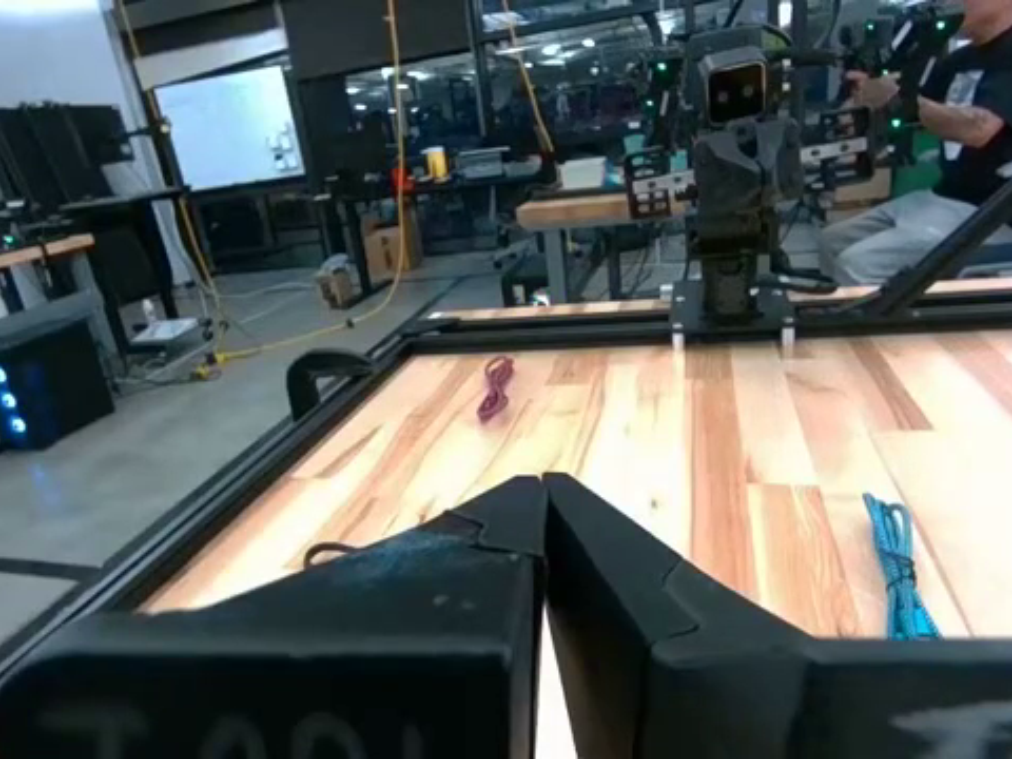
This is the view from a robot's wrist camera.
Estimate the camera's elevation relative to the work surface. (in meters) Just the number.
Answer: 0.251
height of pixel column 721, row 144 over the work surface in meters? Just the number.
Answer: 0.209
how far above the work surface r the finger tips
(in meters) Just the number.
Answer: 0.193
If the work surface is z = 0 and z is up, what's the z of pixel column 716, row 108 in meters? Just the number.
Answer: 0.235
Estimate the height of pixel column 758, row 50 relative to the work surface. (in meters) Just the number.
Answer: 0.272
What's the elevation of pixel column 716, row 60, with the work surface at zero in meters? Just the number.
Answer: 0.269
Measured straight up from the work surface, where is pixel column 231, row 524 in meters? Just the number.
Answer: 0.000
